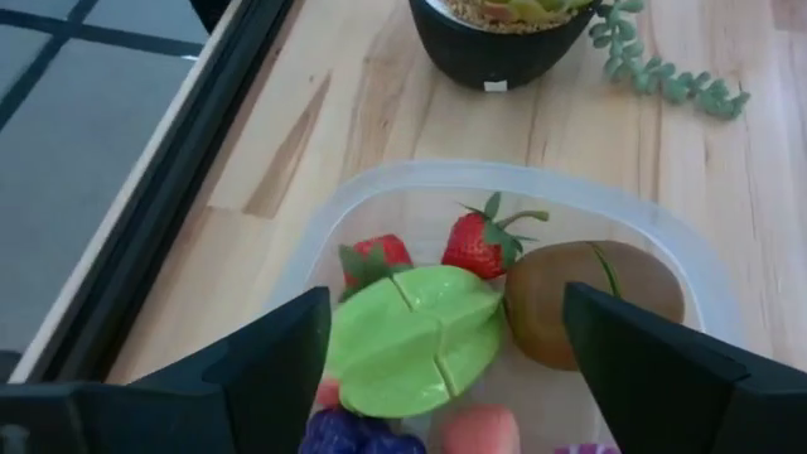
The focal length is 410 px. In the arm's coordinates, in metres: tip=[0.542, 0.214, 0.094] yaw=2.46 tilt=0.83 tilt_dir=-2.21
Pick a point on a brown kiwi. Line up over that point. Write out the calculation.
Brown kiwi: pixel (540, 300)
Going straight down, the gripper lands at: (441, 338)
Offset right in the image ~ 0.036 m
Offset up in the image ~ 0.013 m
Image right, in the arm's axes = (cos(yaw), sin(yaw)) = (cos(2.46), sin(2.46)) = (-0.777, 0.630)
Image up, in the arm's axes = (-sin(yaw), cos(yaw)) = (-0.630, -0.777)
Move = offset right * image right + offset up * image up = 0.036 * (-0.777, 0.630) + 0.013 * (-0.630, -0.777) = (-0.036, 0.013) m
Target = tip + move = (0.542, 0.214) + (-0.036, 0.013) = (0.506, 0.227) m
Distance to move = sqrt((-0.036)**2 + 0.013**2) = 0.038 m
Already lined up (within 0.02 m)? 0.038 >= 0.02, so no
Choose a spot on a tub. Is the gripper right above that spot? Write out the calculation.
Tub: pixel (506, 177)
Going straight down, the gripper lands at: (441, 338)
Offset right in the image ~ 0.030 m
Offset up in the image ~ 0.068 m
Image right, in the arm's axes = (cos(yaw), sin(yaw)) = (cos(2.46), sin(2.46)) = (-0.777, 0.630)
Image up, in the arm's axes = (-sin(yaw), cos(yaw)) = (-0.630, -0.777)
Move = offset right * image right + offset up * image up = 0.030 * (-0.777, 0.630) + 0.068 * (-0.630, -0.777) = (-0.066, -0.034) m
Target = tip + move = (0.542, 0.214) + (-0.066, -0.034) = (0.476, 0.180) m
Distance to move = sqrt((-0.066)**2 + (-0.034)**2) = 0.074 m
Lined up (within 0.02 m)? 0.074 >= 0.02, so no
